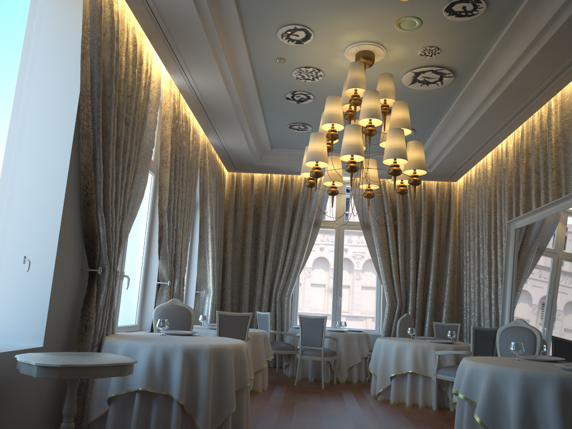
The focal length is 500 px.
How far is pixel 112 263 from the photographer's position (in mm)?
4805

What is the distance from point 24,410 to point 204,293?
5.49 metres

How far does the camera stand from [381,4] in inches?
201

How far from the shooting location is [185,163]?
293 inches

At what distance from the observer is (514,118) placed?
23.3 ft

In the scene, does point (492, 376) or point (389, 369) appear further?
point (389, 369)

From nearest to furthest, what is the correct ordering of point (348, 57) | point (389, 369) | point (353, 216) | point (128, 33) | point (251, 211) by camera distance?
point (128, 33) → point (348, 57) → point (389, 369) → point (251, 211) → point (353, 216)

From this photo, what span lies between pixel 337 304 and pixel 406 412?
179 inches

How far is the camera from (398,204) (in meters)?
10.6

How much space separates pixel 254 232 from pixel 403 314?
11.7ft

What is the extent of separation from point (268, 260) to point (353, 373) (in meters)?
3.03

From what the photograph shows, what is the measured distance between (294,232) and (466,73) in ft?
16.9

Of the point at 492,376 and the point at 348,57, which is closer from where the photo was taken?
the point at 492,376

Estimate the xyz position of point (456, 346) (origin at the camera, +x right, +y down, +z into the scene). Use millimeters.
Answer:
(2320, 1802, 6756)

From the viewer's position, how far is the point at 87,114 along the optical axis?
14.5ft

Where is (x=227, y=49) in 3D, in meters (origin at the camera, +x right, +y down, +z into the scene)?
(-0.71, -1.99, 5.97)

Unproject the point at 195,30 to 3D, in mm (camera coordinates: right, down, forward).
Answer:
(-968, -1974, 5313)

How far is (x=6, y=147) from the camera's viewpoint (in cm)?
441

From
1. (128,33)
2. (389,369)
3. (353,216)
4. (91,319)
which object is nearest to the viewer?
(91,319)

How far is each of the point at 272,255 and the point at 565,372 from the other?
7065 mm

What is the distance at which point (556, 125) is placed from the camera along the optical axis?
6.59 m

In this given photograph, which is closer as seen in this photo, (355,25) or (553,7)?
(553,7)

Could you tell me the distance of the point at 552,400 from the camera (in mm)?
3692
